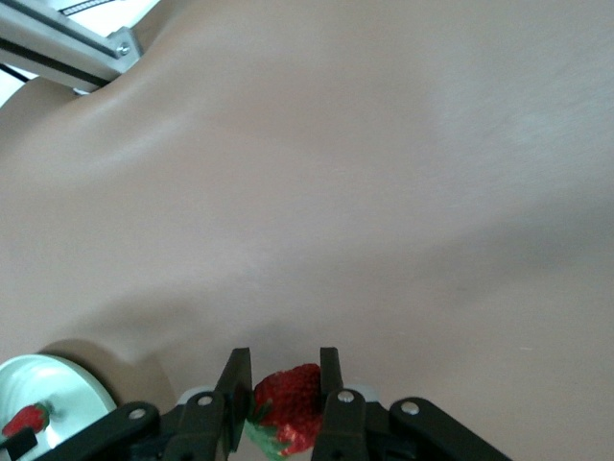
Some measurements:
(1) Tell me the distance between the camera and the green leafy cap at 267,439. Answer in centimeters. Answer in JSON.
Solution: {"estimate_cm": 13.8}
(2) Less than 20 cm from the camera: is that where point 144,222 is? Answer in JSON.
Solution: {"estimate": false}
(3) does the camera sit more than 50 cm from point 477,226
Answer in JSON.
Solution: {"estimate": false}
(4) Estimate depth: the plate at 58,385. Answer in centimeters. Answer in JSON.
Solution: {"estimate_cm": 37.0}
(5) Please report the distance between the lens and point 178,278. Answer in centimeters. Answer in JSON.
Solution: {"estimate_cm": 33.5}
